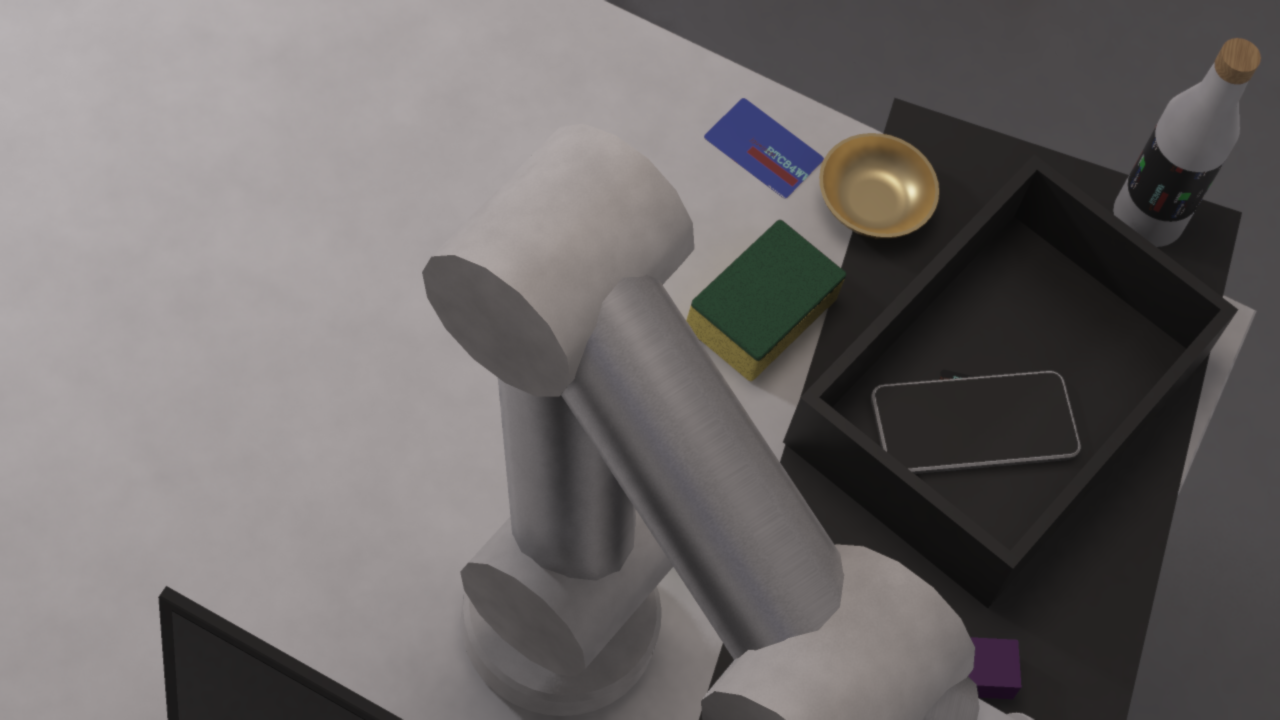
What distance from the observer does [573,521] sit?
1722mm

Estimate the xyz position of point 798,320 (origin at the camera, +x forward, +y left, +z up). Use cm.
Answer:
(204.8, -12.2, 3.0)

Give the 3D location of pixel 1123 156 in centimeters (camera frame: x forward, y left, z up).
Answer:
(324.9, -58.8, 24.7)

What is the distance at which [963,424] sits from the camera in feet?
6.748

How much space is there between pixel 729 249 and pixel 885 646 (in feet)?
2.241

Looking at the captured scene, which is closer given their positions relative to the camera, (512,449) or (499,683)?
(512,449)

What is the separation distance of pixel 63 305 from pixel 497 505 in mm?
363

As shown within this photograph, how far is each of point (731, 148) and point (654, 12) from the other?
3.697ft

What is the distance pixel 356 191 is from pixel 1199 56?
1.561m

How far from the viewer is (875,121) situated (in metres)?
3.226

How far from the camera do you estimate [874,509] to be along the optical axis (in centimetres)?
201.5

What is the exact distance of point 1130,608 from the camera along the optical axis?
79.31 inches

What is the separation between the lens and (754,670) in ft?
4.871

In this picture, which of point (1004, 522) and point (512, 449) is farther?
point (1004, 522)

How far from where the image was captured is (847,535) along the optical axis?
79.24 inches

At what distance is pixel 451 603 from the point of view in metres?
1.946

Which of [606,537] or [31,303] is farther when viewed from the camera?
[31,303]
